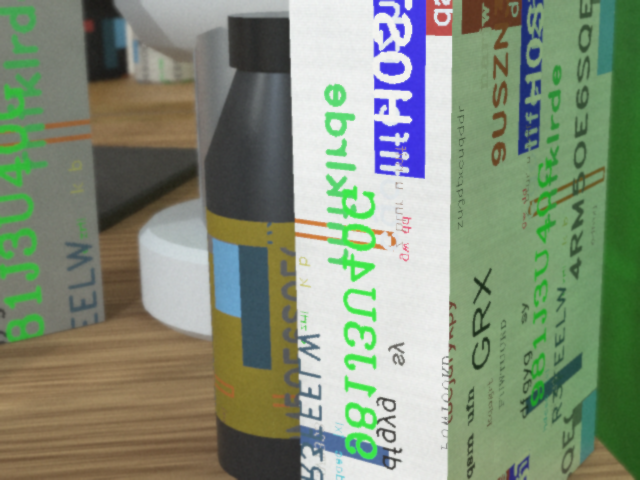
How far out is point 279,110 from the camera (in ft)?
0.899

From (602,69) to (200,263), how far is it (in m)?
0.173

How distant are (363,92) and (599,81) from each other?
0.276ft

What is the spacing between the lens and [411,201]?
0.221 meters

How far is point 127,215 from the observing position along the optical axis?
598 mm

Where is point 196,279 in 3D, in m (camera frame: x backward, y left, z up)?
(-0.400, 0.045, -0.014)

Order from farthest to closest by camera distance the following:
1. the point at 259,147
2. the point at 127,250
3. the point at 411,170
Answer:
the point at 127,250, the point at 259,147, the point at 411,170

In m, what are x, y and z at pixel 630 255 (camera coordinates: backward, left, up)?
(-0.820, -0.232, -0.012)

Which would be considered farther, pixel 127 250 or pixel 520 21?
pixel 127 250

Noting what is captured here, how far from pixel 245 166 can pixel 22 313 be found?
0.170 m

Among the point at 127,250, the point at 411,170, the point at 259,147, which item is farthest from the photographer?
the point at 127,250

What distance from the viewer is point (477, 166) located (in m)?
0.224

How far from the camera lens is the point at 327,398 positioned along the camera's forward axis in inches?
9.63

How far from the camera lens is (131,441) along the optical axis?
0.325 meters

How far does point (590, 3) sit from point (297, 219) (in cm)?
9.2

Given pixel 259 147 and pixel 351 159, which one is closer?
pixel 351 159

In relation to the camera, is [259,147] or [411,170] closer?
[411,170]

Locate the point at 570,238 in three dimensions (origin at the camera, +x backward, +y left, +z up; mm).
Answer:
(-275, -63, 0)

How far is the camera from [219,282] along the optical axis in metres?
0.289

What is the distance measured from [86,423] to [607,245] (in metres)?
0.604

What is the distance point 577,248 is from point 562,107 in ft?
0.132

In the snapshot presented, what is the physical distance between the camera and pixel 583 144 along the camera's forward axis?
27.4cm

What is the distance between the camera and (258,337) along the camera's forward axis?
284 mm
